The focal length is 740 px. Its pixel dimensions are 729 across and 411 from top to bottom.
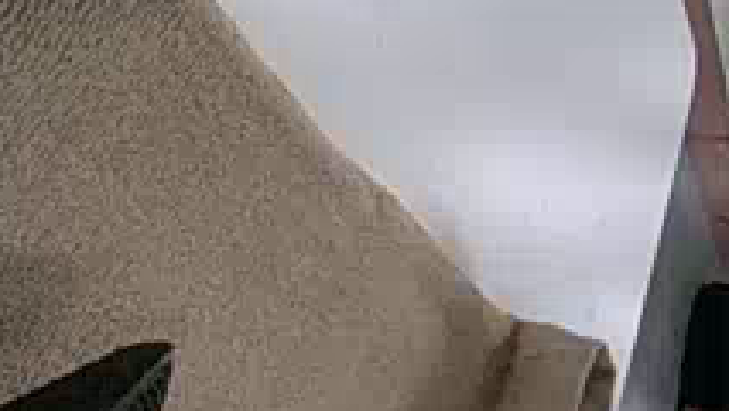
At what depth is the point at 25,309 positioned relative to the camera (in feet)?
0.62

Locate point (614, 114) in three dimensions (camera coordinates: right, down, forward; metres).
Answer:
(0.189, -0.068, 0.539)

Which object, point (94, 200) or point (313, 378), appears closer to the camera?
point (94, 200)

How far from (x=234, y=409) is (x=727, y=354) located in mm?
4362

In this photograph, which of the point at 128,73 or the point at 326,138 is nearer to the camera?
the point at 128,73

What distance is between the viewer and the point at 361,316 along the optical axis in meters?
0.29

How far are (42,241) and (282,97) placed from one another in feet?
0.26

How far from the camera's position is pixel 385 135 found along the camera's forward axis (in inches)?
12.21

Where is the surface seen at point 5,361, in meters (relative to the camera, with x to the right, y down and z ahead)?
(-0.083, 0.036, 0.188)

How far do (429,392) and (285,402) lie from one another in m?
0.08

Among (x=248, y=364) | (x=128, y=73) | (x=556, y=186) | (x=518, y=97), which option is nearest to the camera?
(x=128, y=73)

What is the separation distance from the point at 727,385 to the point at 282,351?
435.1cm

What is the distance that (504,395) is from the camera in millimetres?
353

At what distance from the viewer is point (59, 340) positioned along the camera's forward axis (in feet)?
0.66

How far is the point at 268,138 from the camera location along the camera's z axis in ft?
0.76

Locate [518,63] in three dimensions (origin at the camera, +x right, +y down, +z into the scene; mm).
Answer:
(85, -79, 399)

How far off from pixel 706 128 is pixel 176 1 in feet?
15.29

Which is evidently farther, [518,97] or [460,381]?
[518,97]

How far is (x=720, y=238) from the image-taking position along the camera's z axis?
5027 mm

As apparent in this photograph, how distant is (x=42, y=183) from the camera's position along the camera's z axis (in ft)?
0.60

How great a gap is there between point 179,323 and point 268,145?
0.06 meters

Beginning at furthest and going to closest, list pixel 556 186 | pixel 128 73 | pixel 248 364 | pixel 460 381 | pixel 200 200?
pixel 556 186 → pixel 460 381 → pixel 248 364 → pixel 200 200 → pixel 128 73

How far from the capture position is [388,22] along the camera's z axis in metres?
0.30
